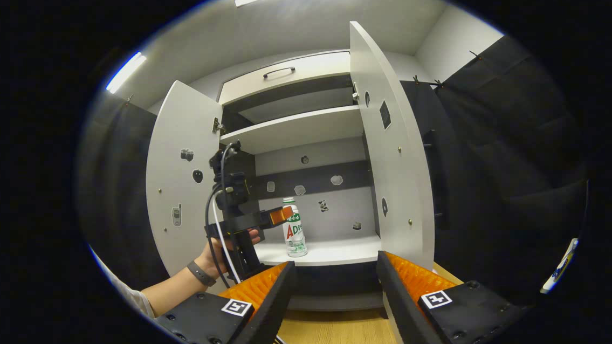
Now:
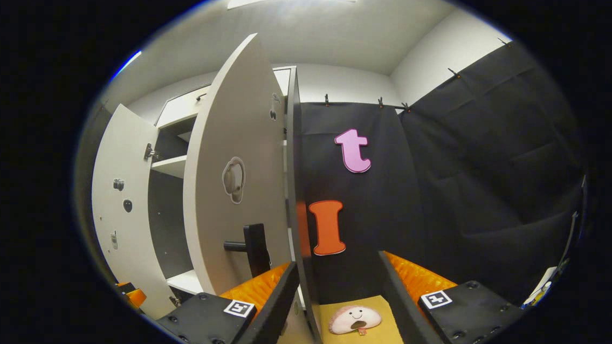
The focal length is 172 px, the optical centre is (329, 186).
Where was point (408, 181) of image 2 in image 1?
[452, 149]
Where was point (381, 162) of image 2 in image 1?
[426, 130]
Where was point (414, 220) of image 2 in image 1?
[460, 185]
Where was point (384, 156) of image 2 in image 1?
[428, 126]
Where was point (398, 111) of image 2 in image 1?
[432, 87]
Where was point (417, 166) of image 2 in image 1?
[458, 135]
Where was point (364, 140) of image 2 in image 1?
hidden
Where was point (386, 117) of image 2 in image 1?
[423, 92]
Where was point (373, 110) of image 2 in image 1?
[411, 86]
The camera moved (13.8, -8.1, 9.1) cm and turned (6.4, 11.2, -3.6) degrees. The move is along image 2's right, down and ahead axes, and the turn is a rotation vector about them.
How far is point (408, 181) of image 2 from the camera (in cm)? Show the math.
Same point in image 1: (452, 149)
Lens distortion: too large to triangulate
Depth by eye ≈ 88.5 cm
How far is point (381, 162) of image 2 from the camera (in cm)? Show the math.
Same point in image 1: (426, 130)
Lens distortion: too large to triangulate
Depth by eye ≈ 91.1 cm
